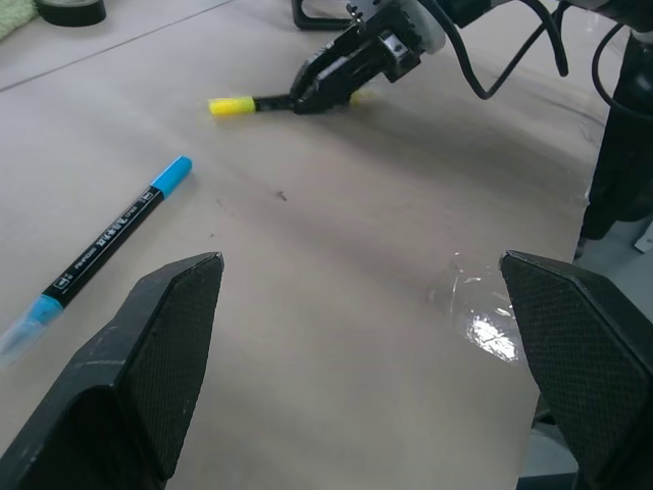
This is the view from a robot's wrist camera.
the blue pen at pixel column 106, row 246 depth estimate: 19.7 cm
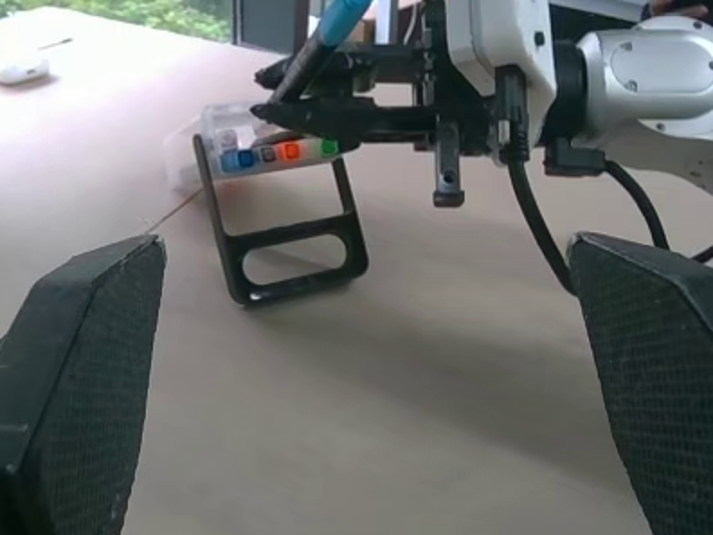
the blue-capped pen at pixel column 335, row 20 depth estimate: 25.6 cm
